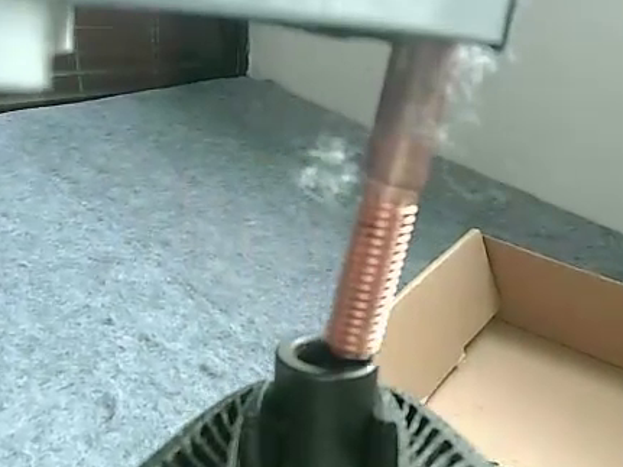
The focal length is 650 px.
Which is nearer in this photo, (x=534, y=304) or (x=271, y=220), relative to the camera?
(x=534, y=304)

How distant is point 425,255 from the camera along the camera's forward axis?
0.438 metres

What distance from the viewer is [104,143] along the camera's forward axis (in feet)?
1.914

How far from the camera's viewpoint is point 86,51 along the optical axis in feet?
2.241

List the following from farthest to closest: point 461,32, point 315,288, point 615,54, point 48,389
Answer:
point 615,54, point 315,288, point 48,389, point 461,32

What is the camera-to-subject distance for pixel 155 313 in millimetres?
371

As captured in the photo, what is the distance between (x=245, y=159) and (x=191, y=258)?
6.50 inches

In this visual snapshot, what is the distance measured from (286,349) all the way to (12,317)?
295mm

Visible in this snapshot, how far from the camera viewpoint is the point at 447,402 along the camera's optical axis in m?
0.309

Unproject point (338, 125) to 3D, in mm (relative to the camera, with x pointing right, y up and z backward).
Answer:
(28, 108, -658)

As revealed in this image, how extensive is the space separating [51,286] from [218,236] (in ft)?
0.361

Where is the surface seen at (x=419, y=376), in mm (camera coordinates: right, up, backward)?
(51, -68, -303)

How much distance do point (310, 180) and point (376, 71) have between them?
15.7 cm

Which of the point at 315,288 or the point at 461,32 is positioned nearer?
the point at 461,32

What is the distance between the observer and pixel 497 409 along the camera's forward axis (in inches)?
12.06

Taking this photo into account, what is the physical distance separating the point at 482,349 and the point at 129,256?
0.743 ft

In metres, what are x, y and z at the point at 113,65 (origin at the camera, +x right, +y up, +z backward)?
(-0.202, 0.171, -0.702)

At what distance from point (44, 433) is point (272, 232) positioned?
211 millimetres

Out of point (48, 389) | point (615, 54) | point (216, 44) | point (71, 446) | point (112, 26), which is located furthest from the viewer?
point (216, 44)

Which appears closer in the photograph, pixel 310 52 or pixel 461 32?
pixel 461 32

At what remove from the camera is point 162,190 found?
51.0 centimetres

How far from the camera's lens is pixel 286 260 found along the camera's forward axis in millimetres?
426

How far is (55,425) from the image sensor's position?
29.4 cm
